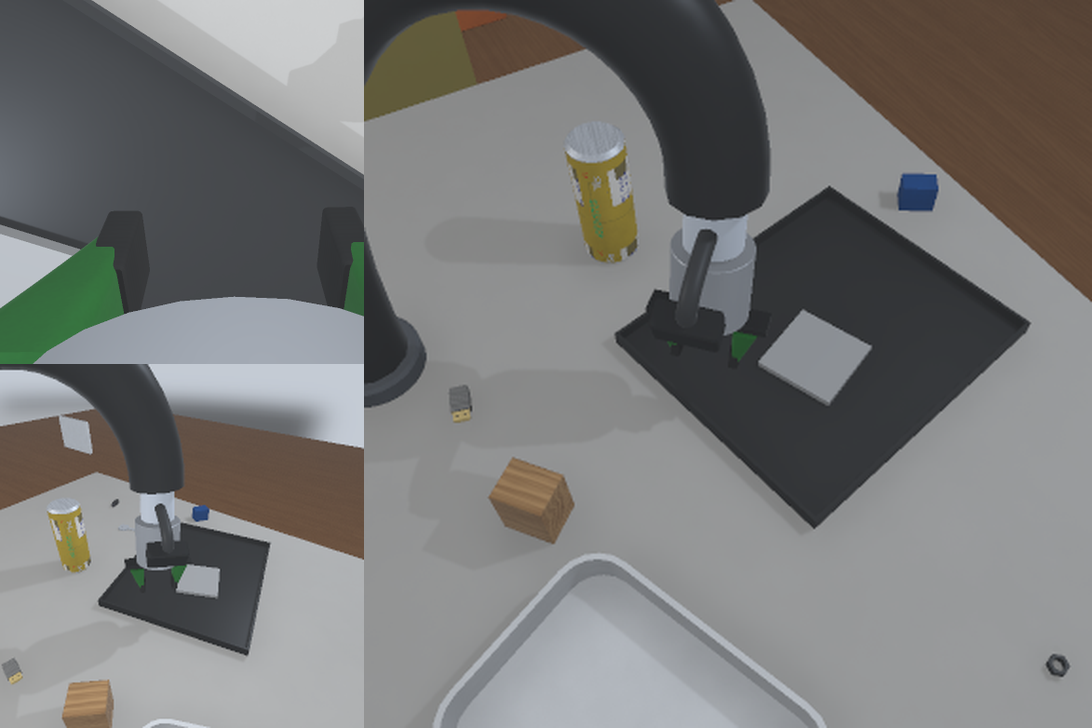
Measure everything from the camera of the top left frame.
How far is it from the surface at (231, 160) over to the surface at (179, 21)?
[a] 3.4 cm [b] 4.9 cm
Answer: b
Work out how far the tray located at (71, 146) is from the camera's viewpoint.
[a] 33.6 cm [b] 15.3 cm [c] 73.9 cm
Answer: b
what depth is the surface at (206, 151) at
[a] 14.9 cm [b] 8.0 cm [c] 28.0 cm
Answer: a
How much is the distance from the surface at (206, 151) to the tray located at (71, 146)?
[a] 4.7 cm [b] 2.1 cm [c] 1.4 cm [d] 3.1 cm
Answer: a
From this vantage point, how far off is the surface at (243, 8)?
[a] 13.6 cm [b] 20.6 cm
Answer: a
Let me know the depth of the surface at (228, 65).
[a] 14.2 cm [b] 4.6 cm [c] 8.1 cm [d] 2.6 cm
Answer: a
Check whether the distance from the camera to the surface at (179, 21) exceeds 20 cm.
[a] No [b] Yes
Answer: a
